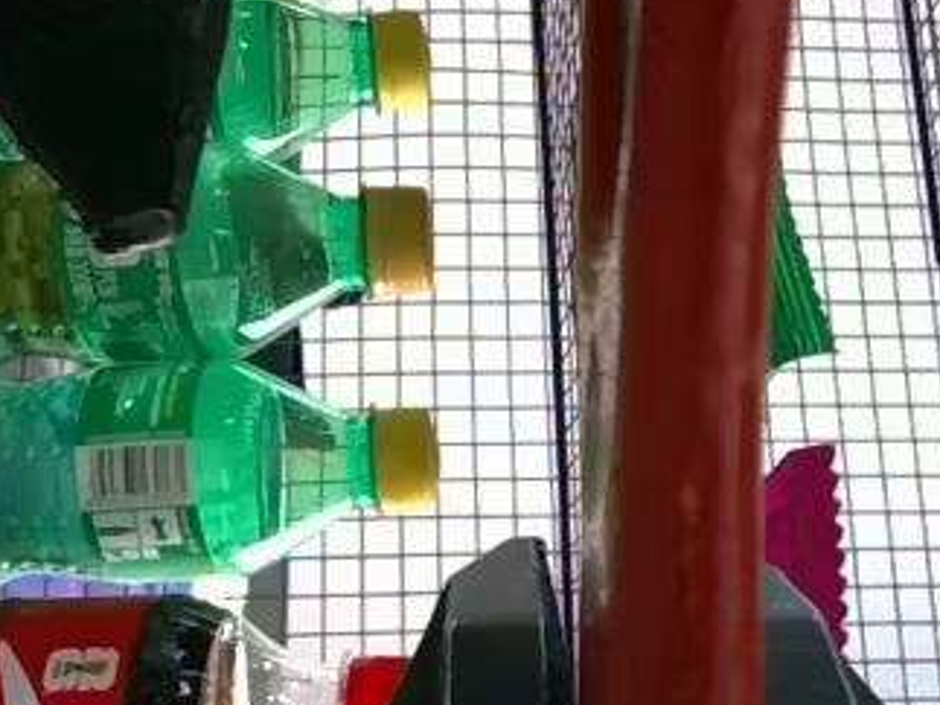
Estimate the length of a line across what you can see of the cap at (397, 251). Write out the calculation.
Physical size: about 3.0 cm
Edge pixels: (397, 187), (397, 295)
Size in the image = 295 - 187 = 108 px
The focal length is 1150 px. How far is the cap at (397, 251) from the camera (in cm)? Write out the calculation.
Depth = focal length * physical size / size in the image = 1150 * 3.0 / 108 = 31.9 cm
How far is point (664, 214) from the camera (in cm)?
5.4
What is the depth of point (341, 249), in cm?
31.7
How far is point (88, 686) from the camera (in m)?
0.23
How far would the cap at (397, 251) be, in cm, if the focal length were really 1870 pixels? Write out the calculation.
Depth = focal length * physical size / size in the image = 1870 * 3.0 / 108 = 51.9 cm
